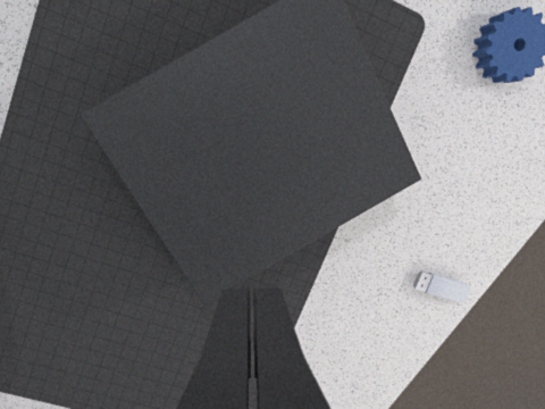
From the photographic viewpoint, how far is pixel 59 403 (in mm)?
283

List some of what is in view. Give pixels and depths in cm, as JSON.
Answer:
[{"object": "plug", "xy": [442, 286], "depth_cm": 30.6}, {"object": "gear", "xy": [512, 46], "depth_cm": 26.8}]

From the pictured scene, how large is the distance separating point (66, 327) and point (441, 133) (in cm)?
29.8

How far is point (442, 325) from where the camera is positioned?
1.060 ft

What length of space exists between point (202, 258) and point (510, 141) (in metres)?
0.238

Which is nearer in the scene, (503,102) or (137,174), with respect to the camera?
(137,174)

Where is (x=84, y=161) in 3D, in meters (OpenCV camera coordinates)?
(-0.121, -0.027, 0.251)

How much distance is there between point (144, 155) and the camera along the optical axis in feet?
0.703

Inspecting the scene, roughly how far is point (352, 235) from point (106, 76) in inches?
7.80

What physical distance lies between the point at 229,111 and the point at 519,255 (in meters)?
0.650

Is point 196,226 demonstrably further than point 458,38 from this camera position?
No

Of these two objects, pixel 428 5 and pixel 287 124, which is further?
pixel 428 5

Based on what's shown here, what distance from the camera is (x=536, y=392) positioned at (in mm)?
535

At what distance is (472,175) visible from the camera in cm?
30.0

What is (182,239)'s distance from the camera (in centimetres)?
22.7

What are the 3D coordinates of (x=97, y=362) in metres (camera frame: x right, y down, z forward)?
(-0.127, 0.114, 0.282)

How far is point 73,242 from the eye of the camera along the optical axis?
26.1 centimetres

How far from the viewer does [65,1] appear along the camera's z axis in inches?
9.09
